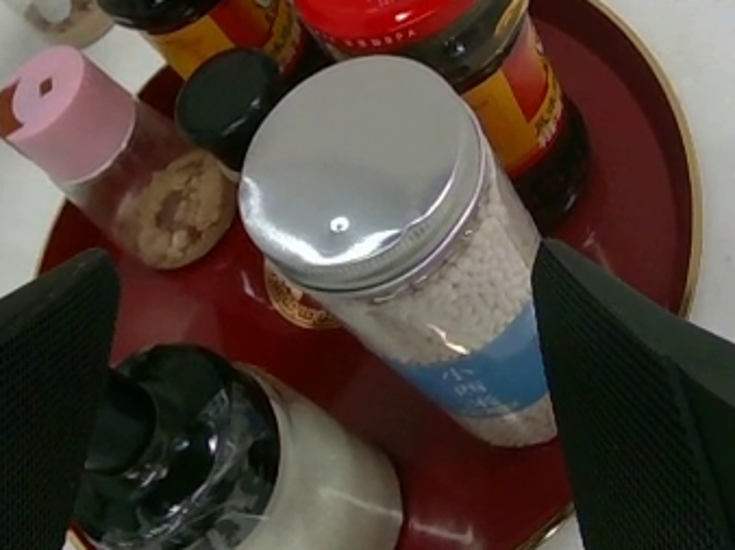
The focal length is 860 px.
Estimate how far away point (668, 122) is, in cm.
31.6
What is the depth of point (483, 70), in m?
0.26
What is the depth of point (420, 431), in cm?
31.2
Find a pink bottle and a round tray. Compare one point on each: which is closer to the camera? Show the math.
Pink bottle: at (153, 190), depth: about 36.9 cm
Round tray: at (486, 503), depth: about 28.8 cm
Comparison: 28.8 < 36.9
Answer: round tray
